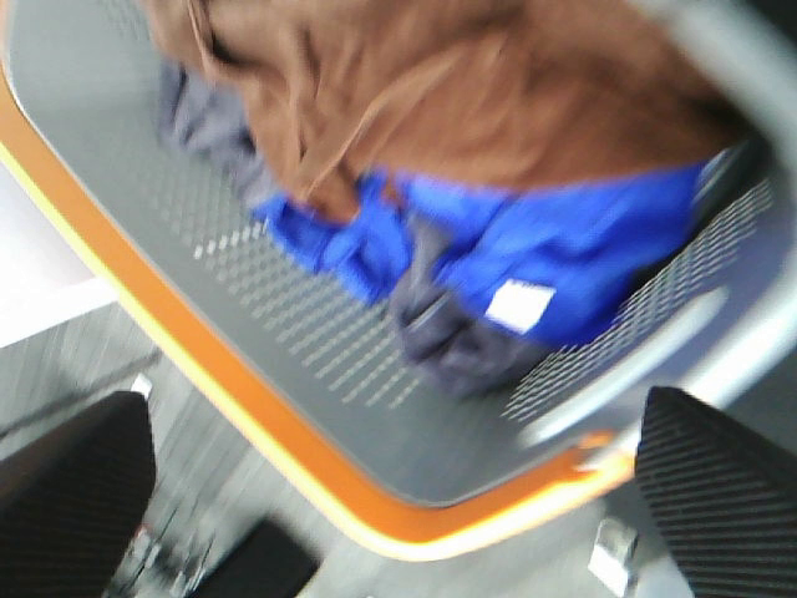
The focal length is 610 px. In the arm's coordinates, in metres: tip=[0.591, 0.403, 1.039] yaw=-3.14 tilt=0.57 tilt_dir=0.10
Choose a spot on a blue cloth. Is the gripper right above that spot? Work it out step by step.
Blue cloth: at (573, 249)
Going straight down, the gripper lands at: (645, 182)
Offset right in the picture ≈ -0.027 m
Offset up in the picture ≈ -0.040 m
Picture right, in the arm's axes = (cos(yaw), sin(yaw)) = (cos(-3.14), sin(-3.14)) = (-1.000, -0.002)
Picture up, in the arm's axes = (-sin(yaw), cos(yaw)) = (0.002, -1.000)
Move = offset right * picture right + offset up * picture up = -0.027 * (-1.000, -0.002) + (-0.040) * (0.002, -1.000) = (0.027, 0.040) m
Goal = tip + move = (0.591, 0.403) + (0.027, 0.040) = (0.618, 0.443) m
Length of the move = sqrt(0.027^2 + 0.040^2) = 0.048 m
Lined up (within 0.02 m)? 0.048 >= 0.02, so no
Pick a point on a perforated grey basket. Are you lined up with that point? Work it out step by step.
Perforated grey basket: at (249, 312)
Going straight down, the gripper lands at: (645, 182)
Offset right in the picture ≈ -0.187 m
Offset up in the picture ≈ -0.090 m
Picture right, in the arm's axes = (cos(yaw), sin(yaw)) = (cos(-3.14), sin(-3.14)) = (-1.000, -0.002)
Picture up, in the arm's axes = (-sin(yaw), cos(yaw)) = (0.002, -1.000)
Move = offset right * picture right + offset up * picture up = -0.187 * (-1.000, -0.002) + (-0.090) * (0.002, -1.000) = (0.187, 0.090) m
Goal = tip + move = (0.591, 0.403) + (0.187, 0.090) = (0.778, 0.493) m
Length of the move = sqrt(0.187^2 + 0.090^2) = 0.208 m
Lined up (within 0.02 m)? 0.208 >= 0.02, so no
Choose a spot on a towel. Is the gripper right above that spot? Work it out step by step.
Towel: at (498, 87)
Going straight down, the gripper lands at: (645, 182)
Offset right in the picture ≈ -0.075 m
Offset up in the picture ≈ 0.039 m
Picture right, in the arm's axes = (cos(yaw), sin(yaw)) = (cos(-3.14), sin(-3.14)) = (-1.000, -0.002)
Picture up, in the arm's axes = (-sin(yaw), cos(yaw)) = (0.002, -1.000)
Move = offset right * picture right + offset up * picture up = -0.075 * (-1.000, -0.002) + 0.039 * (0.002, -1.000) = (0.075, -0.039) m
Goal = tip + move = (0.591, 0.403) + (0.075, -0.039) = (0.666, 0.364) m
Length of the move = sqrt(0.075^2 + (-0.039)^2) = 0.085 m
Lined up (within 0.02 m)? 0.085 >= 0.02, so no
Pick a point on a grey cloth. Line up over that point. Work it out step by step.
Grey cloth: at (448, 343)
Going straight down, the gripper lands at: (645, 182)
Offset right in the picture ≈ -0.096 m
Offset up in the picture ≈ -0.120 m
Picture right, in the arm's axes = (cos(yaw), sin(yaw)) = (cos(-3.14), sin(-3.14)) = (-1.000, -0.002)
Picture up, in the arm's axes = (-sin(yaw), cos(yaw)) = (0.002, -1.000)
Move = offset right * picture right + offset up * picture up = -0.096 * (-1.000, -0.002) + (-0.120) * (0.002, -1.000) = (0.096, 0.120) m
Goal = tip + move = (0.591, 0.403) + (0.096, 0.120) = (0.687, 0.523) m
Length of the move = sqrt(0.096^2 + 0.120^2) = 0.154 m
Lined up already (within 0.02 m)? 0.154 >= 0.02, so no
